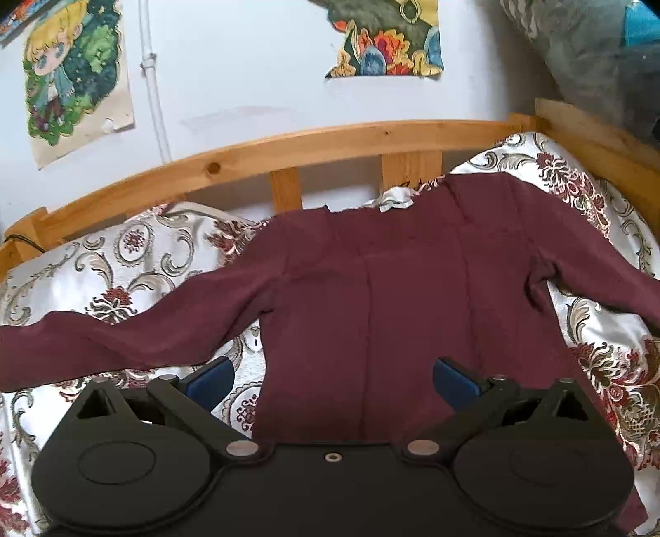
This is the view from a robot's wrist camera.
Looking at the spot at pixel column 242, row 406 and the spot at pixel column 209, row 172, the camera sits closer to the spot at pixel column 242, row 406.
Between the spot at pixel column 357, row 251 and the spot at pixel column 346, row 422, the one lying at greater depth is the spot at pixel column 357, row 251.
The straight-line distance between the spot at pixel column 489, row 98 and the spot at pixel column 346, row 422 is 670 millimetres.
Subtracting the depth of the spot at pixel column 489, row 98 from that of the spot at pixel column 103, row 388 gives -443 millimetres.
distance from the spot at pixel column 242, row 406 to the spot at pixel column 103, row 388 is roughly 228 millimetres
